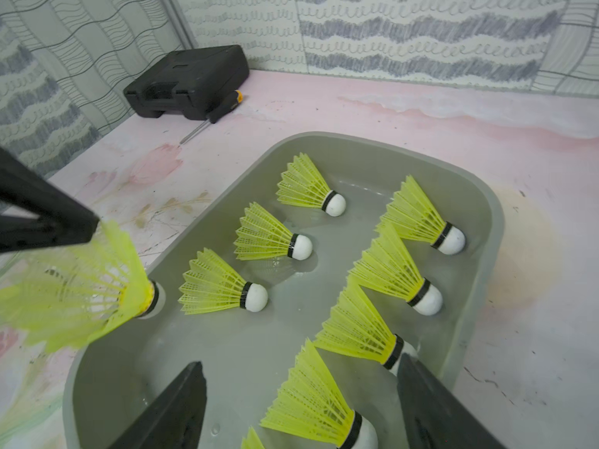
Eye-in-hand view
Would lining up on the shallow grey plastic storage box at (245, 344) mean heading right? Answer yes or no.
no
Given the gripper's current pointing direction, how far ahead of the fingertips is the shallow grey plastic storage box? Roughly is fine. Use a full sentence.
Along where the gripper points, the separation between its tips and the shallow grey plastic storage box is 117 millimeters.
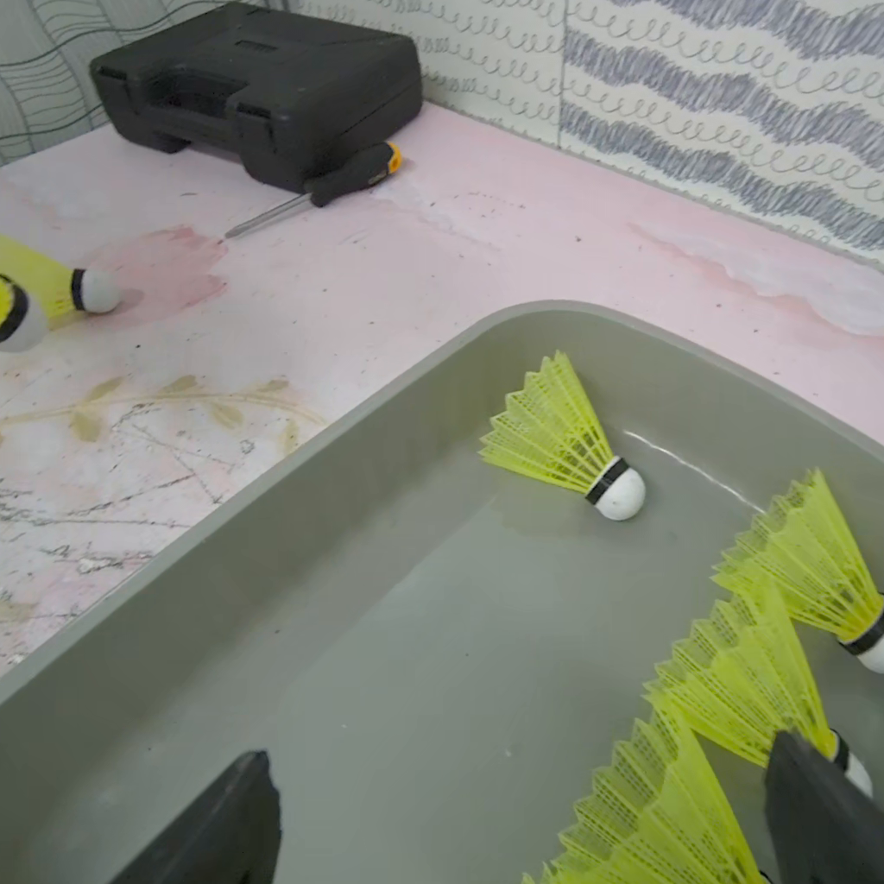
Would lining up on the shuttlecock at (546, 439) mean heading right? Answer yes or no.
yes
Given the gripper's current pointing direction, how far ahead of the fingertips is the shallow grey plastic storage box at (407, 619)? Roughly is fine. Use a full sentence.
Along where the gripper points, the separation between its tips and the shallow grey plastic storage box is 139 millimeters.
